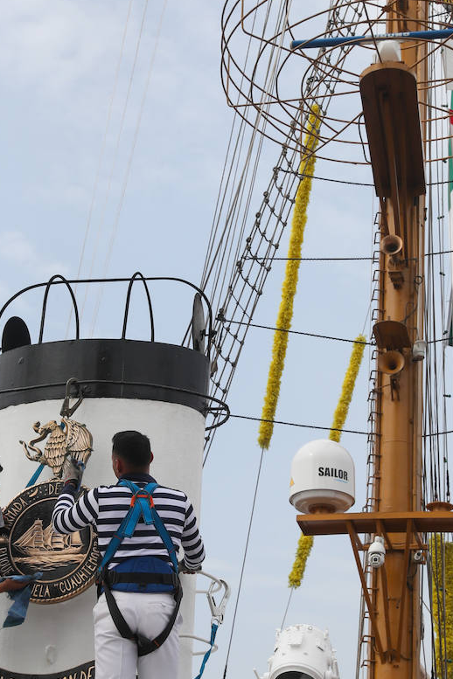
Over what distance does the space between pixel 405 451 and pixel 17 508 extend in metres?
8.32

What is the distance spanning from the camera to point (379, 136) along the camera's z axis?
13267 mm

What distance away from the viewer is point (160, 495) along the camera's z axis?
5151 millimetres

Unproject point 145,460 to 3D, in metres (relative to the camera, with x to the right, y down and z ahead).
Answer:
(-0.35, 0.52, 5.21)

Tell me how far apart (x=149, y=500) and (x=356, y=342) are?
9.70 m

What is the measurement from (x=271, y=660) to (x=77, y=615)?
17.5 feet

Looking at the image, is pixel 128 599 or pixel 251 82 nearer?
pixel 128 599

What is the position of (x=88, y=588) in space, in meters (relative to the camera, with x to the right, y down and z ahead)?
(-0.63, 1.14, 5.51)

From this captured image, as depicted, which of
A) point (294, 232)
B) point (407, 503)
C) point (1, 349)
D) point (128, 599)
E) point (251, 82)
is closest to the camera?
point (128, 599)

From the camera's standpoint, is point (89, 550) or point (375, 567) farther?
point (375, 567)

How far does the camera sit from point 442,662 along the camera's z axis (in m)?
14.8

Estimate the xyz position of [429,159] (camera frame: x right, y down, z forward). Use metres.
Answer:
(2.46, -2.17, 14.97)

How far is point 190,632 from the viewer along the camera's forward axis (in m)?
5.95

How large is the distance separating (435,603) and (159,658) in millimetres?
14763

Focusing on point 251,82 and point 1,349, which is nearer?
point 1,349

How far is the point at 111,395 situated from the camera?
19.5ft

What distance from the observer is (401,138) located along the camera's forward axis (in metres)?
13.4

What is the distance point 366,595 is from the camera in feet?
42.0

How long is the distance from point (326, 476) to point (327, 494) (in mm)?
190

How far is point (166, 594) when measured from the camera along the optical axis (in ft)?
16.4

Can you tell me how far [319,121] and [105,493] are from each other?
995 cm

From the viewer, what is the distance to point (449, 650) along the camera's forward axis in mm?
20407

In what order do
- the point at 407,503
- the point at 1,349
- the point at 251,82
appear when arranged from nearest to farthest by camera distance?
the point at 1,349
the point at 251,82
the point at 407,503
